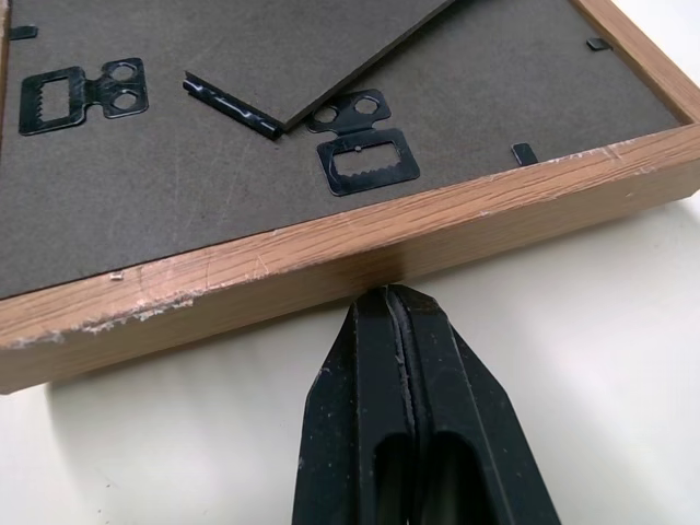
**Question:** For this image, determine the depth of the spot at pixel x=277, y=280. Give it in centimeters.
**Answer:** 8.1cm

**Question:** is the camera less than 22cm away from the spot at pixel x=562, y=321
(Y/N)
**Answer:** Y

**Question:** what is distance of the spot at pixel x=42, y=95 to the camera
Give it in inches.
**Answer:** 4.3in

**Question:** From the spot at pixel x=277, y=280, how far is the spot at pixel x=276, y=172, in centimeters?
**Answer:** 2.7cm

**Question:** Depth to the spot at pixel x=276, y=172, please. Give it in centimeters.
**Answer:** 9.5cm

